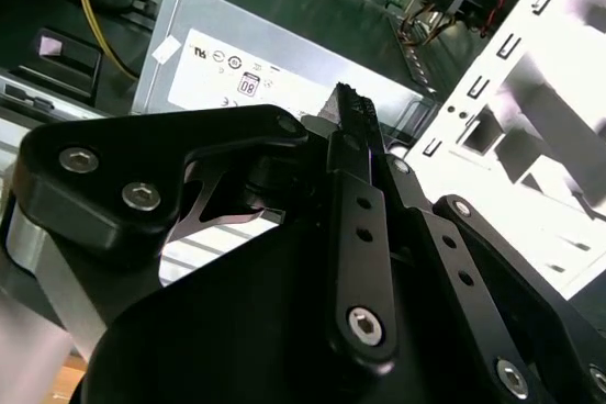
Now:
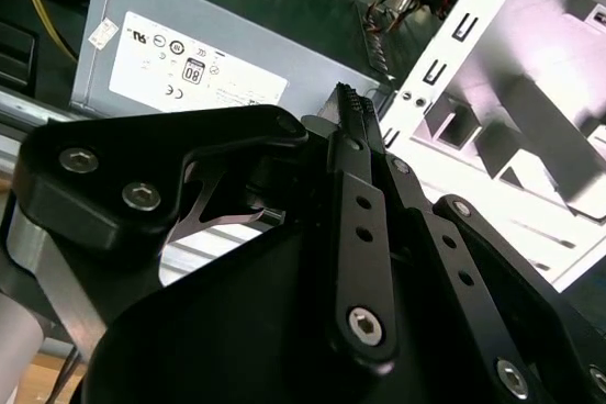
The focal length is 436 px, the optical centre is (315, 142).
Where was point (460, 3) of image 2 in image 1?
[505, 25]
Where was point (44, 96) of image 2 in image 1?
[101, 105]
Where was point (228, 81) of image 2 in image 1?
[281, 94]
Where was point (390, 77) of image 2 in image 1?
[431, 90]
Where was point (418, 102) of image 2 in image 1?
[461, 115]
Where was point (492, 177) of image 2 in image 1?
[513, 182]
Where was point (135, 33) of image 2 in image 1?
[196, 49]
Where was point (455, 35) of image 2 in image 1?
[499, 54]
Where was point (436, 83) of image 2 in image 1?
[479, 98]
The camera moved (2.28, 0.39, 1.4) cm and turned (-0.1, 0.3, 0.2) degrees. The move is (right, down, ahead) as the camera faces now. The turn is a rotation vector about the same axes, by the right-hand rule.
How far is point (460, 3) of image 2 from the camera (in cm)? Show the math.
In image 1: (505, 25)
Lens distortion: small
With the camera's turn undone = (505, 25) rotated by (0.1, -0.3, -0.2) degrees = (502, 24)
Disparity in x = 502 - 460 = 42 px
Pixels from centre = 502 - 315 = 187 px
Depth = (focal length · move right - pixels from centre · move ahead) / disparity = (436 · 2.28 - 187 · 1.4) / 42 = (994.08 - 261.8) / 42 = 732.28 / 42 = 17.4 cm
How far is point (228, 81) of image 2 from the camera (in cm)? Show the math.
In image 1: (281, 94)
Lens distortion: small
With the camera's turn undone = (281, 94) rotated by (0.1, -0.3, -0.2) degrees = (279, 93)
Disparity in x = 279 - 228 = 51 px
Pixels from centre = 279 - 315 = -36 px
Depth = (focal length · move right - pixels from centre · move ahead) / disparity = (436 · 2.28 - (-36) · 1.4) / 51 = (994.08 - (-50.4)) / 51 = 1044.48 / 51 = 20.5 cm
